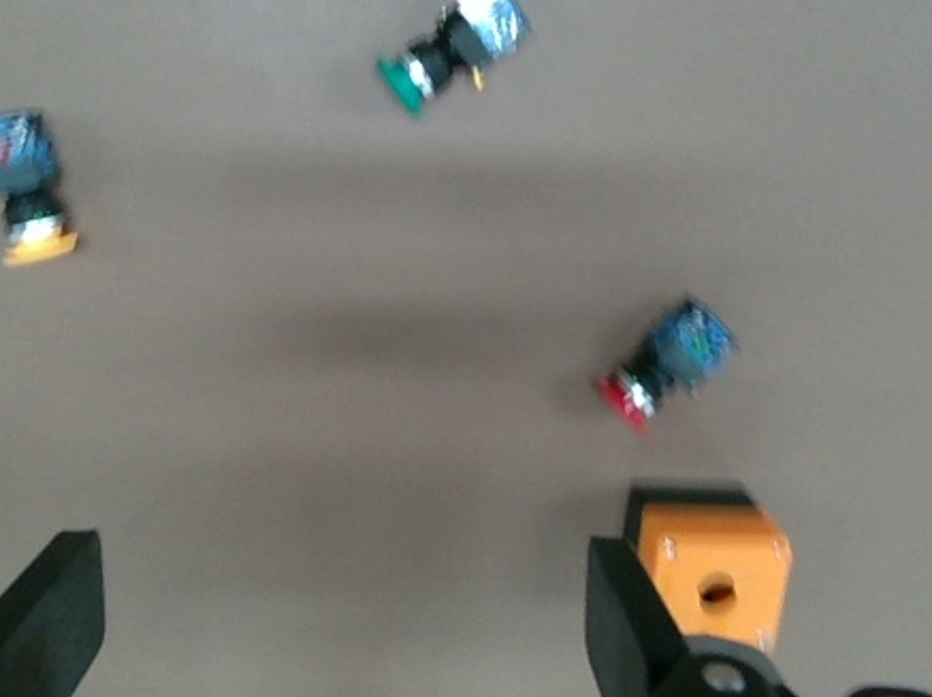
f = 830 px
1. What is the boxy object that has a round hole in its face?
It looks like an empty push-button enclosure.
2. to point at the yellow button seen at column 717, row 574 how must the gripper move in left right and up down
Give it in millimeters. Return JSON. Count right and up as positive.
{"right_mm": 193, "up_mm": -160}
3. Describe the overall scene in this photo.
A plain greyish-brown surface is seen from above, with several small electrical-looking parts spread across it and an orange and black box near the lower right. Dark gripper fingers reach in from the bottom edge. The picture is somewhat blurry.
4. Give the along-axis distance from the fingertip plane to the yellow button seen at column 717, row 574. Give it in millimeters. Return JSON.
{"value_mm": 291}
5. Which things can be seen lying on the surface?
Three push buttons and a box
